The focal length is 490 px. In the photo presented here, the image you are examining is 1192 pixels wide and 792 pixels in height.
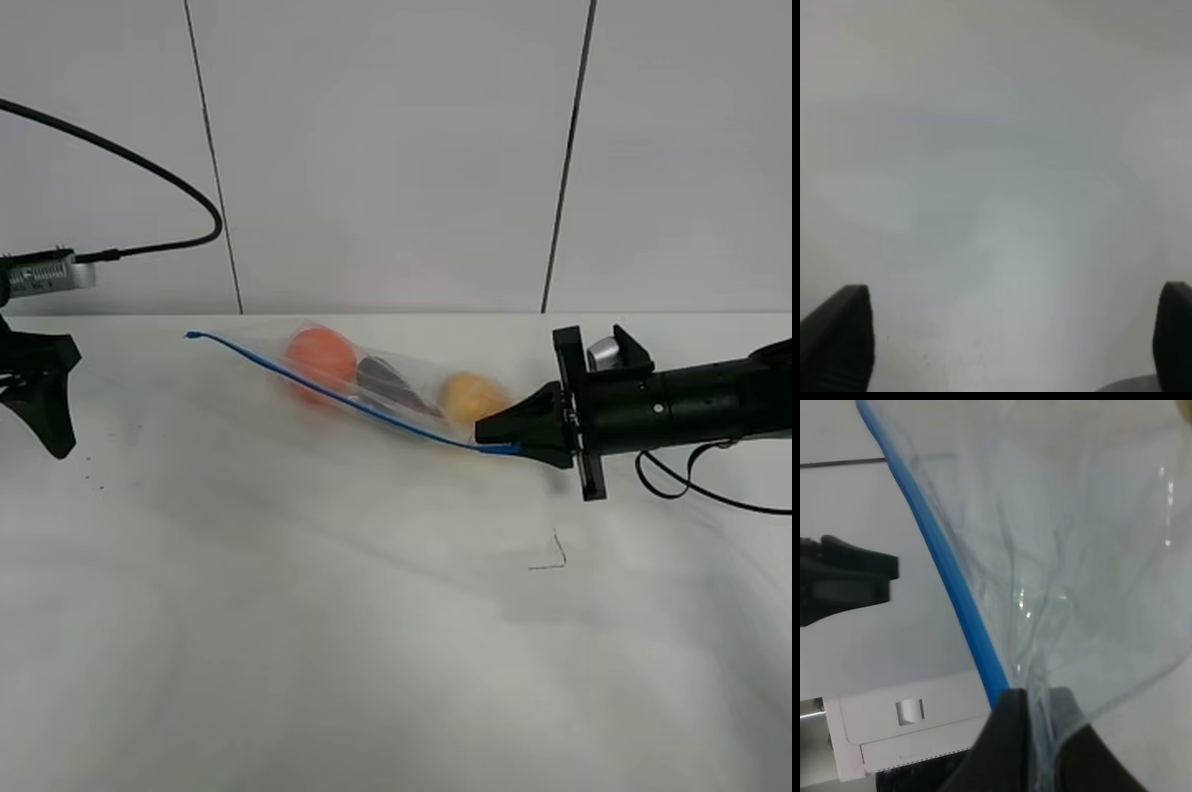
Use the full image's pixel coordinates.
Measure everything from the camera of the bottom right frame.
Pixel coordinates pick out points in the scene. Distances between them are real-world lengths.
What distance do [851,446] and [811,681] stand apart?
0.334m

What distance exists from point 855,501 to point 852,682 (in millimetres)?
268

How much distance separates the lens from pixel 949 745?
0.981 meters

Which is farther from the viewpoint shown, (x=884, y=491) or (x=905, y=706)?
(x=905, y=706)

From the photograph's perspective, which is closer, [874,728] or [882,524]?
[882,524]

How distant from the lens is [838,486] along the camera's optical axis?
2.114ft

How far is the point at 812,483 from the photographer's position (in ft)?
2.088

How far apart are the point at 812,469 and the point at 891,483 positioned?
95 mm

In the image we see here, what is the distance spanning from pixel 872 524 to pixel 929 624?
0.555 ft

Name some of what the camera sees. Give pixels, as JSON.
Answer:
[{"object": "bag", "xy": [1100, 562]}, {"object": "blue strip", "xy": [947, 583]}]

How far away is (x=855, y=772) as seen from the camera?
37.32 inches

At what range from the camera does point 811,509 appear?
25.35 inches

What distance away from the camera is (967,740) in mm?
989

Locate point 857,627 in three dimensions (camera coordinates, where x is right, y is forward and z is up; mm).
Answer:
(-196, 712, -45)

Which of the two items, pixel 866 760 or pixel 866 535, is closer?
pixel 866 535

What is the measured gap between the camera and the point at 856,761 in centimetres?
94.1

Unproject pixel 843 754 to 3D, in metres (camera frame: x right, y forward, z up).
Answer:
(-0.281, 0.930, -0.292)

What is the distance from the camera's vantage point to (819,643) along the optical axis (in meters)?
0.705
